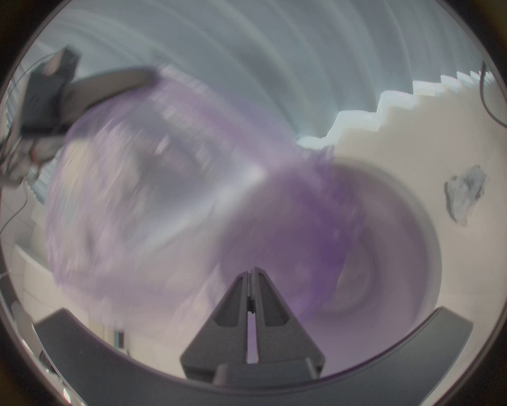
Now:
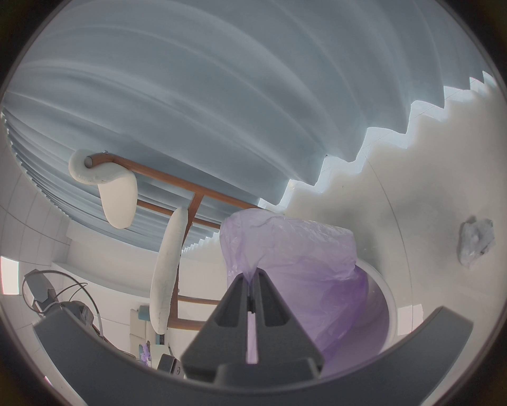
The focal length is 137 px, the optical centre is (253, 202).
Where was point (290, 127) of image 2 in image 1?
[263, 91]
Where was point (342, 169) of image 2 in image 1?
[315, 145]
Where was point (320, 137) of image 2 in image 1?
[293, 108]
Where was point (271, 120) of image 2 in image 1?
[246, 80]
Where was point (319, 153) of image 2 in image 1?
[292, 126]
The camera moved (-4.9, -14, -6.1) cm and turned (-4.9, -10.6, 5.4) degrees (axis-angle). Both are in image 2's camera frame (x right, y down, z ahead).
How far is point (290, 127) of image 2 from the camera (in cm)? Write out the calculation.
Same point in image 1: (263, 91)
Lens distortion: too large to triangulate
Depth by eye ≈ 35.6 cm
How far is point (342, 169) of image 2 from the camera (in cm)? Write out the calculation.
Same point in image 1: (315, 145)
Lens distortion: too large to triangulate
Depth by eye ≈ 43.7 cm
